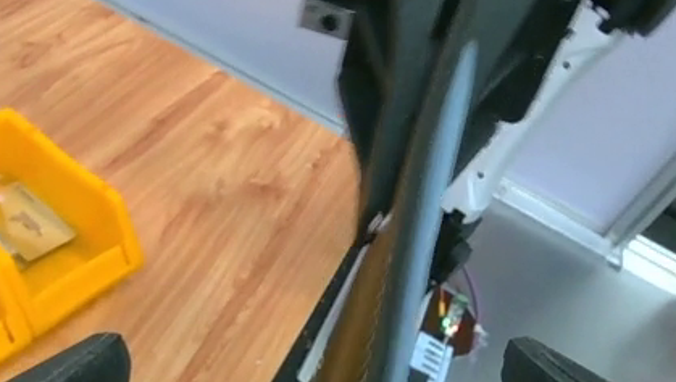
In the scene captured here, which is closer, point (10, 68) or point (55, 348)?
point (55, 348)

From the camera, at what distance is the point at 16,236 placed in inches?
23.57

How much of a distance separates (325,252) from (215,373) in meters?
0.200

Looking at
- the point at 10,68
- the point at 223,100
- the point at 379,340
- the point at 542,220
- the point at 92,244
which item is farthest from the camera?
the point at 542,220

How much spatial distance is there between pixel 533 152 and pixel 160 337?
558mm

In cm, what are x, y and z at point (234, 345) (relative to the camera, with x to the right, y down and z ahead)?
(-9.3, 13.9, 61.3)

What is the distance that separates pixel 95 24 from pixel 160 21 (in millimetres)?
137

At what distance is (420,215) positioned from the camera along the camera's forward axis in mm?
122

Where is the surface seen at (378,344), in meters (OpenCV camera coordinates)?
(0.006, 0.025, 0.110)

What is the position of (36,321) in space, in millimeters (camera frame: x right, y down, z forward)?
(-233, 101, 521)

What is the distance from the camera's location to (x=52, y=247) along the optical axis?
1.981ft

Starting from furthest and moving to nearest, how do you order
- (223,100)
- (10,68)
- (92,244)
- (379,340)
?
(223,100), (10,68), (92,244), (379,340)

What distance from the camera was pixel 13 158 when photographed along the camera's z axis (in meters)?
0.628

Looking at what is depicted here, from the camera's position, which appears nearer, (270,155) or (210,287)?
(210,287)

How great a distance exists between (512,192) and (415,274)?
0.851 meters

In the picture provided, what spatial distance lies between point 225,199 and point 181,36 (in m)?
0.361

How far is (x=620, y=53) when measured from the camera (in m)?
0.821

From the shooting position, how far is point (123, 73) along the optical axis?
831 mm

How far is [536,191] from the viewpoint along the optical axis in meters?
0.952

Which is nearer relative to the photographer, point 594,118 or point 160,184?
point 160,184

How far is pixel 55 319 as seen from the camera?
0.538 m

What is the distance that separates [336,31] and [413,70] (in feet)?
0.221

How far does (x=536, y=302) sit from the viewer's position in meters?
0.807
